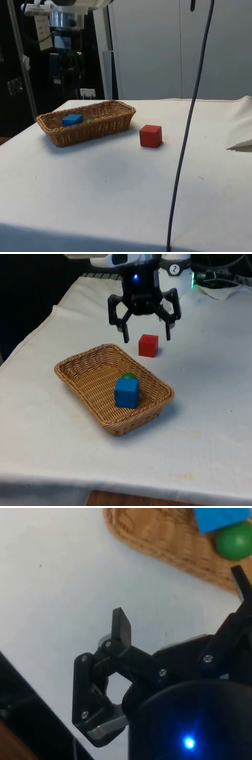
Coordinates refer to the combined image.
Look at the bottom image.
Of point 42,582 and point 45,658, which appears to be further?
point 45,658

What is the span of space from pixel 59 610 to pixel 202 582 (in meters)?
0.216

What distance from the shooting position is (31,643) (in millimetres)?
545

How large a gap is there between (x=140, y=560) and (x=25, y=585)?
175 mm

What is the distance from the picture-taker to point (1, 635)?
1.796ft

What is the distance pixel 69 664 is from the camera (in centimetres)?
56.2

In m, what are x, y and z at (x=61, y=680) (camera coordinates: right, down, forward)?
(-0.119, 0.087, 0.593)

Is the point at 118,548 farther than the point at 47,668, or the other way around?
the point at 47,668

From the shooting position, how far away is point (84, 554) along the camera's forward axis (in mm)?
425

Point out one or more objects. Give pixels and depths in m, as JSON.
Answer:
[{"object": "green ball", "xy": [236, 540], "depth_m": 0.327}, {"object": "blue cube", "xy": [219, 517], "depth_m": 0.300}, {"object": "wicker basket", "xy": [153, 537], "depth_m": 0.344}]

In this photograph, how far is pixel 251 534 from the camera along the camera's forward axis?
32.5 centimetres

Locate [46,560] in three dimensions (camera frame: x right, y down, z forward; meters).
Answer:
(-0.107, -0.100, 0.442)

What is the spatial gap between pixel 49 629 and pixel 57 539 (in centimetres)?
15.5

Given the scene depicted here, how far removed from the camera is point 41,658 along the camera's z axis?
1.853 feet

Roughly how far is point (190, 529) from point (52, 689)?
39.7 cm

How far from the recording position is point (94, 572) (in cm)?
44.0

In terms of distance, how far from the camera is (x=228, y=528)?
330 mm

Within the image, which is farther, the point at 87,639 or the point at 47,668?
the point at 47,668
